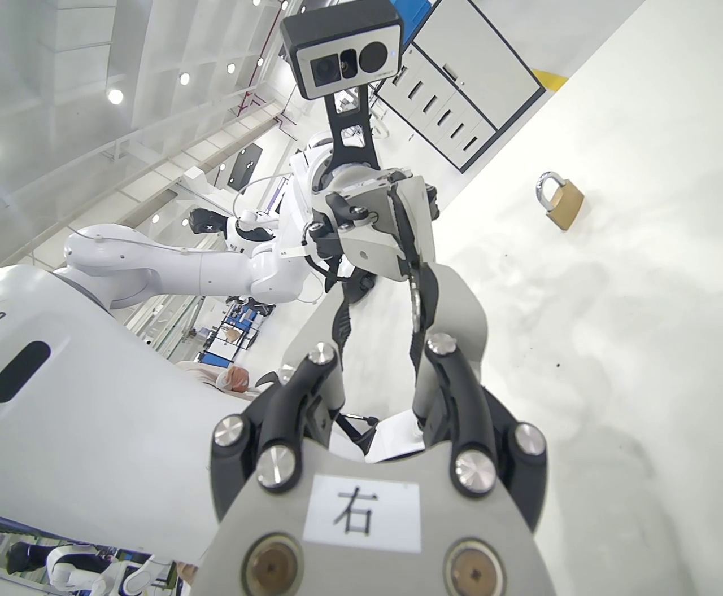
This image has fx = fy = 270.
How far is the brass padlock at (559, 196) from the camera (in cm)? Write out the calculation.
Actual size: about 4.2 cm
Opposite edges: (546, 210), (573, 183)
Size in pixels = sqrt((573 - 546)^2 + (210 - 183)^2) = 38 px
Depth = focal length * actual size / size in pixels = 270 * 4.2 / 38 = 29.8 cm
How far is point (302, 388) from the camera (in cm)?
8.0
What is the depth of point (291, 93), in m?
5.31
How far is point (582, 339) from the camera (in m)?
0.23
